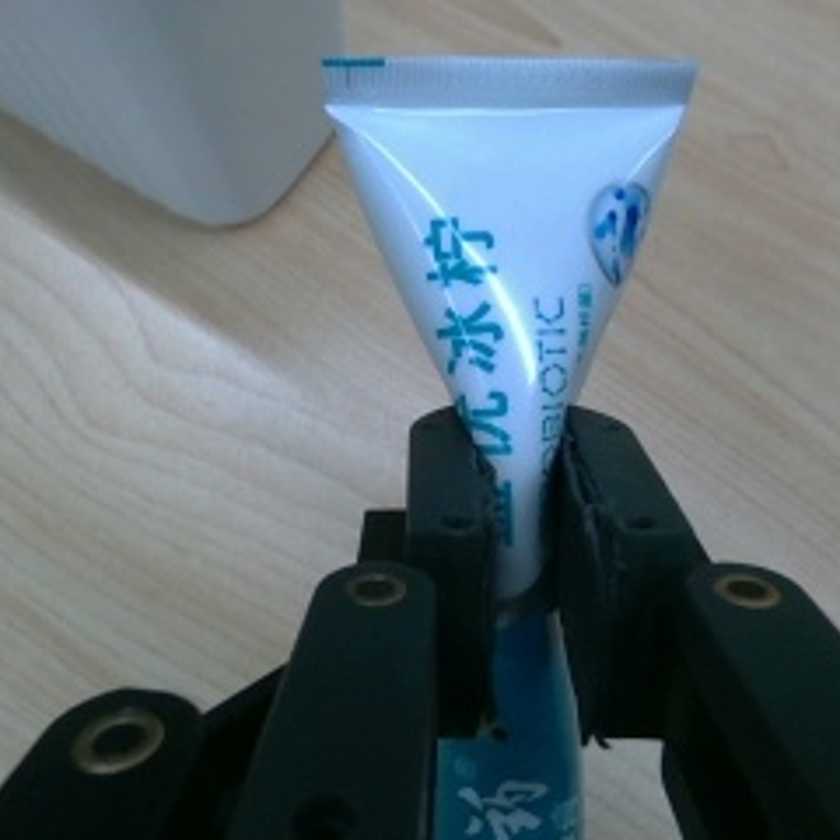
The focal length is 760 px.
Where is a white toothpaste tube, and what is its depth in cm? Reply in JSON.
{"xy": [505, 148], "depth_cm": 8.0}
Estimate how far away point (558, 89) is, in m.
0.080
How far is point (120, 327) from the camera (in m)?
0.219
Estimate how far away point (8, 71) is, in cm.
19.5
